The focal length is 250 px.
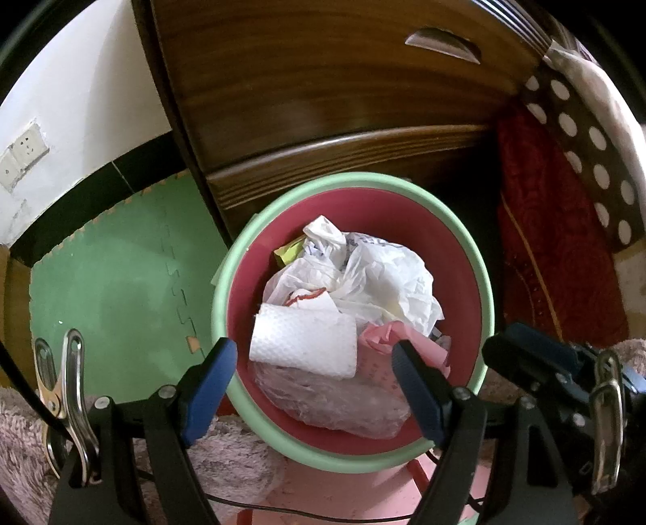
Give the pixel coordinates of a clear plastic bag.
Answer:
(323, 396)

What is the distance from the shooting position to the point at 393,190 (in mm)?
215

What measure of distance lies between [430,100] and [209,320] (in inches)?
18.07

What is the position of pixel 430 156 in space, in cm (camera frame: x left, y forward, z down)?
(-14.8, 26.4, -15.1)

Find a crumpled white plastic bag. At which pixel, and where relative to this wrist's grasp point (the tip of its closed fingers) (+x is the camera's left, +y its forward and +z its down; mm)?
[383,279], offset (-54, 55, -31)

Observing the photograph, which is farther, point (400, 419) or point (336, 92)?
point (400, 419)

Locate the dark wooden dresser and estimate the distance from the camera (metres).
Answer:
(323, 101), 0.141 metres

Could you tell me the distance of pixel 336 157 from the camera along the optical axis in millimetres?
206

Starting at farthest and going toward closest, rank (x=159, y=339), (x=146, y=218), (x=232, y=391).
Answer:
(x=146, y=218) → (x=159, y=339) → (x=232, y=391)

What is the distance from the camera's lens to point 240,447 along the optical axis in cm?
21.8

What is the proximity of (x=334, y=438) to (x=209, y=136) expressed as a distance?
234 millimetres

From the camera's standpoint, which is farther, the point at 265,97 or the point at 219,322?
the point at 219,322

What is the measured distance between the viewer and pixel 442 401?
0.206ft

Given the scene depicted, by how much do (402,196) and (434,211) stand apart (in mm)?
35

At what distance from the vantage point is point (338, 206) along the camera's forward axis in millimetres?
231

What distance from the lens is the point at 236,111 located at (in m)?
0.121

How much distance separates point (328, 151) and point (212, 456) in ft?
1.072

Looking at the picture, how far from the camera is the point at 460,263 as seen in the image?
219 mm

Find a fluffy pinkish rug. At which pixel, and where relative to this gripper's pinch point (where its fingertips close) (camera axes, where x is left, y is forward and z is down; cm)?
(226,465), offset (9.4, 6.7, 17.1)

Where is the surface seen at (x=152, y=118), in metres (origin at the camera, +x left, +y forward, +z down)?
(0.329, 0.351, -0.319)

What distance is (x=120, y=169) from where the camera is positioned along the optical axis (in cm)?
40.2

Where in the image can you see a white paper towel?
(303, 343)
